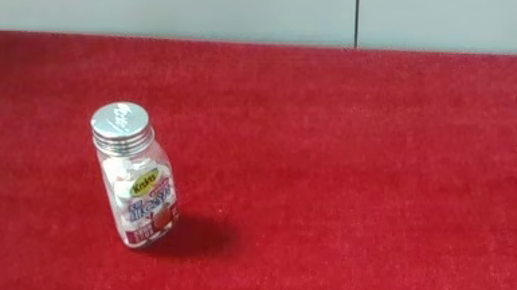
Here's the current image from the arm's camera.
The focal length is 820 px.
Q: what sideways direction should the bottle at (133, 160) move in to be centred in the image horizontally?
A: right
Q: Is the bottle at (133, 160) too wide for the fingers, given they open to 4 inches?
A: nope
